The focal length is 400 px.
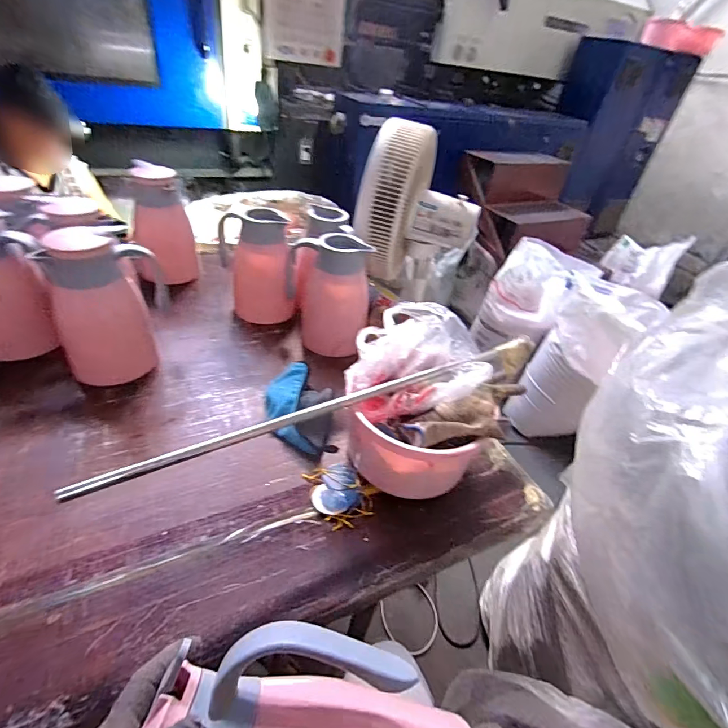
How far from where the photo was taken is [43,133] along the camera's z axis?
1.311 m

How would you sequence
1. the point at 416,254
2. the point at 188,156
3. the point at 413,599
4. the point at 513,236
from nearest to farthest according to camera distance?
1. the point at 416,254
2. the point at 413,599
3. the point at 188,156
4. the point at 513,236

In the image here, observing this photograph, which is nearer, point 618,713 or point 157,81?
point 618,713

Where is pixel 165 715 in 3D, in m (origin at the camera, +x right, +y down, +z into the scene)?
(-0.133, 0.235, 0.267)

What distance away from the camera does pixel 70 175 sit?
146.8cm

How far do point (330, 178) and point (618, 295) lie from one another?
1.583m

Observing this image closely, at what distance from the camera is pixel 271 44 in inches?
66.30

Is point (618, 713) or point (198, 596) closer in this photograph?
point (198, 596)

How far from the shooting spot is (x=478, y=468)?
681 millimetres

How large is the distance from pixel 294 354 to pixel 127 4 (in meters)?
1.606

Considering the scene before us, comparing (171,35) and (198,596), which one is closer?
(198,596)

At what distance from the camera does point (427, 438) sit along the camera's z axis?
564 mm

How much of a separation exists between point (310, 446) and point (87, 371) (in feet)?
1.355

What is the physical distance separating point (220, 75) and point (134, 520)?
1.865 metres

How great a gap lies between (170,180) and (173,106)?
1.142 metres

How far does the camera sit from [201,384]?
74.5cm

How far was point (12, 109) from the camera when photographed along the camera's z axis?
1200 mm

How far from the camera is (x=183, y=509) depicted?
54.9 centimetres

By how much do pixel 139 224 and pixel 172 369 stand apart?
358 millimetres

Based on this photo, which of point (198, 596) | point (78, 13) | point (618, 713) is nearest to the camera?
point (198, 596)

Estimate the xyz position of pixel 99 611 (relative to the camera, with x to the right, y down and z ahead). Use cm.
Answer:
(-29.6, 27.7, 44.7)

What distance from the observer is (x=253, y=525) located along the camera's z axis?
0.546m

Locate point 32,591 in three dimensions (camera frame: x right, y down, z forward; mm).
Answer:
(-377, 259, 454)
